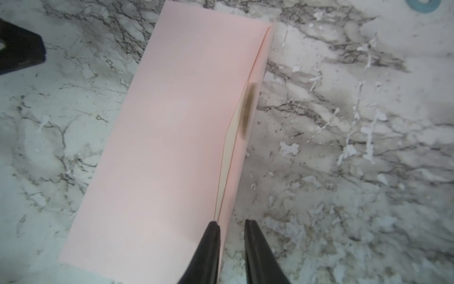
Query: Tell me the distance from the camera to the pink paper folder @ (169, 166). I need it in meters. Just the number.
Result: 0.123
